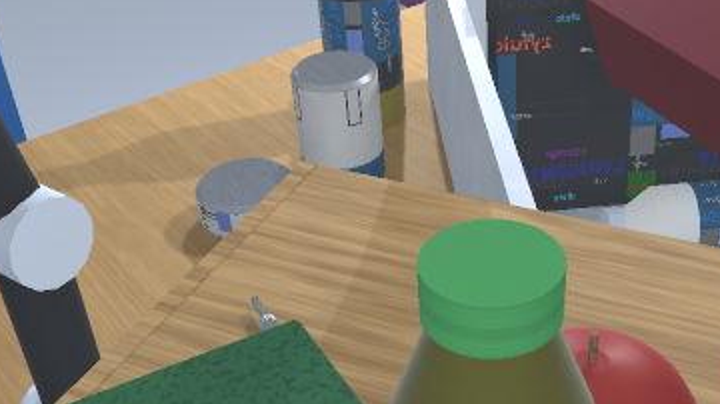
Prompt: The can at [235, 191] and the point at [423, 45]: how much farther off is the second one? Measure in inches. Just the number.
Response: 11.7

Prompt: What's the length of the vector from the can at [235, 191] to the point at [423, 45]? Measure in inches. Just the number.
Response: 15.1

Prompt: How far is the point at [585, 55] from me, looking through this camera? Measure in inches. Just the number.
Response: 32.5

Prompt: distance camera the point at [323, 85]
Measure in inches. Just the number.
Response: 34.8

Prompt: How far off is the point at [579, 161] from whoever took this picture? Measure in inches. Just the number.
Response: 34.1

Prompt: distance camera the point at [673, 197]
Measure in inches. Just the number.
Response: 31.4

